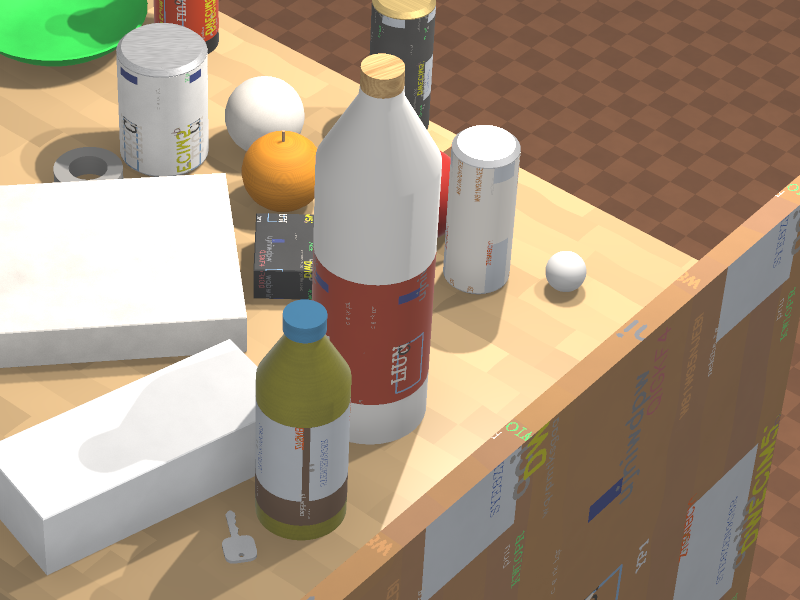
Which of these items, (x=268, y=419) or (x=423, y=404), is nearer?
(x=268, y=419)

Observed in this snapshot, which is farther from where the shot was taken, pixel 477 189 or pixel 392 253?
pixel 477 189

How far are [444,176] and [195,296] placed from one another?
227 mm

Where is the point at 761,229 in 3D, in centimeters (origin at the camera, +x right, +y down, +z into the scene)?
(27.0, -5.3, 187.1)

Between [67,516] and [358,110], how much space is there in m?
0.342

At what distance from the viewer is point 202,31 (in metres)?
2.202

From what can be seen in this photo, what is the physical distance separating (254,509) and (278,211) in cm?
33.2

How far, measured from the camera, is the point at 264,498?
1.768 m

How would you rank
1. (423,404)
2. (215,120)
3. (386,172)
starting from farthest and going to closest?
(215,120) > (423,404) > (386,172)

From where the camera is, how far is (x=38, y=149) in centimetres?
210.8

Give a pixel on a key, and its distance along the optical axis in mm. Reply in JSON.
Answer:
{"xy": [238, 544], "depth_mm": 1769}

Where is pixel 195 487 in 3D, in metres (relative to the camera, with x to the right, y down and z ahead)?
(-0.146, 0.134, 1.789)

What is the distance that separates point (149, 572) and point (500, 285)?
1.322 feet

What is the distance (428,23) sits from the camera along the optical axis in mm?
2062

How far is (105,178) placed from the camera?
205.1cm

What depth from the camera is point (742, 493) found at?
209.0 cm

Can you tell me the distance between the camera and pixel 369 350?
1.794 meters

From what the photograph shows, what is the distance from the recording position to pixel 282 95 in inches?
81.72
